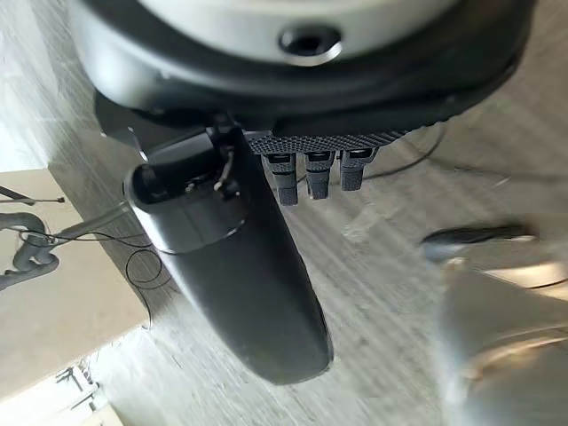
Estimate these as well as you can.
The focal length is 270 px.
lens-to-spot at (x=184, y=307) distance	1.256 meters
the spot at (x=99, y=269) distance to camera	1.360 meters
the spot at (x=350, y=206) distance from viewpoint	0.685 meters
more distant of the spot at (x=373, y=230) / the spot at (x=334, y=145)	The spot at (x=373, y=230)
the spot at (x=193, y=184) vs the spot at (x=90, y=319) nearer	The spot at (x=193, y=184)
